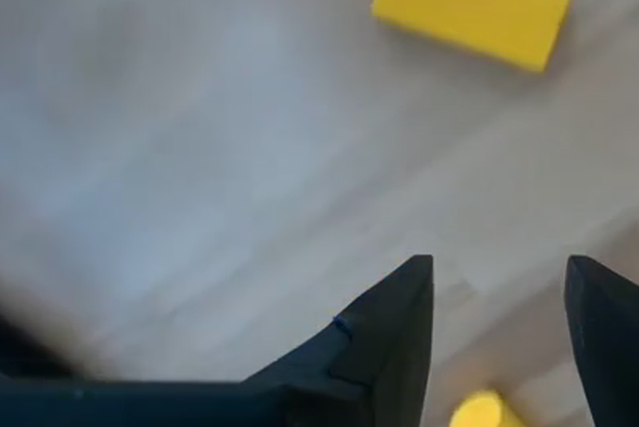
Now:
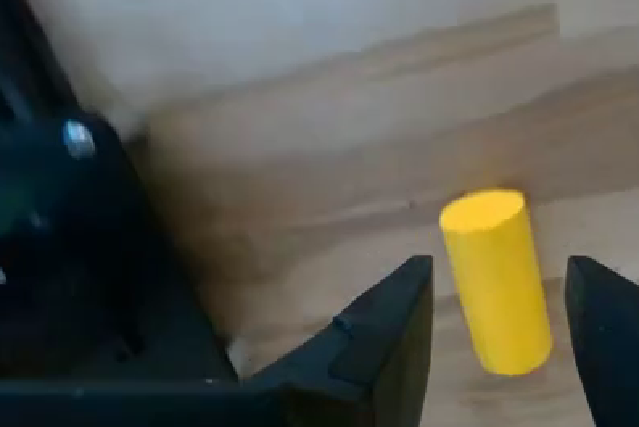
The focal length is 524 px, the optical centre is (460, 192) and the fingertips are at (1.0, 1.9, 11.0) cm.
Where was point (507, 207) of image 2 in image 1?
[491, 418]
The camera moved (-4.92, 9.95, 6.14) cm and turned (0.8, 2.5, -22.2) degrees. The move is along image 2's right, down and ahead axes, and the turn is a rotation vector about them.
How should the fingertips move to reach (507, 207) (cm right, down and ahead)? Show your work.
Match in image 1: (491, 418)
Lens distortion: small
Without the rotation = (491, 418) rotated by (-0.8, -2.5, 22.2) degrees = (379, 418)
Shift in y = 418 - 207 = 211 px
Pixels from centre = 418 - 192 = 226 px
Depth = (focal length * move down - pixels from centre * move ahead) / shift = (524 * 9.95 - 226 * 6.14) / 211 = (5213.8 - 1387.64) / 211 = 3826.16 / 211 = 18.1 cm
Right of the camera = (x - centre x) * depth / focal length = (507 - 460) * 18.1 / 524 = 1.6 cm
Down from the camera = (y - centre y) * depth / focal length = (207 - 192) * 18.1 / 524 = 0.5 cm
From the fingertips = (right, down, depth) - fingertips = (1.6, 0.5, 18.1) - (1.0, 1.9, 11.0) = (0.6, -1.4, 7.1) cm
Between the fingers? no
